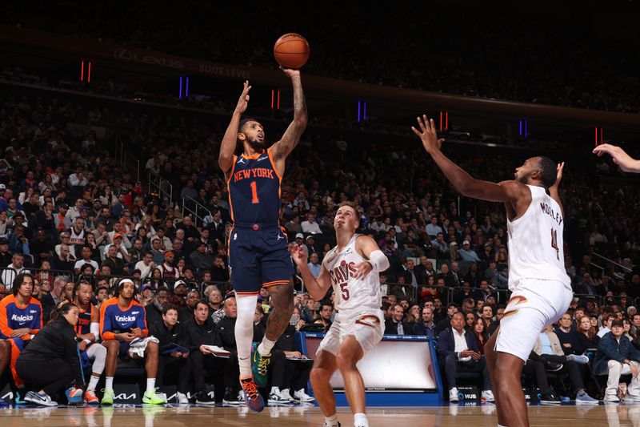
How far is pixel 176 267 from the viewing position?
14500mm

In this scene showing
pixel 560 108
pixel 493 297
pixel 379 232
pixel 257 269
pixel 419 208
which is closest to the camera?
pixel 257 269

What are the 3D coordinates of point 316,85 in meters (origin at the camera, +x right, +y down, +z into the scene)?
(-0.13, -4.58, 26.66)

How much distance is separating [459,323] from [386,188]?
12539 millimetres

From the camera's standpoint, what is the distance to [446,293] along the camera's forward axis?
54.2ft

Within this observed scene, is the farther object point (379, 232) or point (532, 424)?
point (379, 232)

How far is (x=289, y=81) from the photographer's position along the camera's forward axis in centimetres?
2611

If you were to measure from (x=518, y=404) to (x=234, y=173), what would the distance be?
3.50 metres

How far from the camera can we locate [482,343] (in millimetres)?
12938

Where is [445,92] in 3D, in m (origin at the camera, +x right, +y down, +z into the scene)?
(4.85, -4.67, 28.81)

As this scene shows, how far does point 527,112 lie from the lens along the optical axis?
1158 inches

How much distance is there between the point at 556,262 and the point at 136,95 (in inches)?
818

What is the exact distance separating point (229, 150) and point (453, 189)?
63.4ft

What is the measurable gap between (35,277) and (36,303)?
8.45ft

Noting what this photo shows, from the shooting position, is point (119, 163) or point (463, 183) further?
point (119, 163)

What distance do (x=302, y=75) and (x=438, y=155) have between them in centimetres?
2167

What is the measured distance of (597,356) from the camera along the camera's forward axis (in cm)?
1324

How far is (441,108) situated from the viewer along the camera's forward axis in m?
29.0

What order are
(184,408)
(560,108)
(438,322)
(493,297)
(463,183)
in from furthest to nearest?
(560,108)
(493,297)
(438,322)
(184,408)
(463,183)

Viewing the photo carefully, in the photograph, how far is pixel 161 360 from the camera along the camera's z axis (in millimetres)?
10391

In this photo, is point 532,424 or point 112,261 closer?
point 532,424

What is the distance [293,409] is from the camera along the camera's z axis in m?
9.25

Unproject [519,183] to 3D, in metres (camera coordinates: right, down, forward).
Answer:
(1.37, -0.20, 5.11)
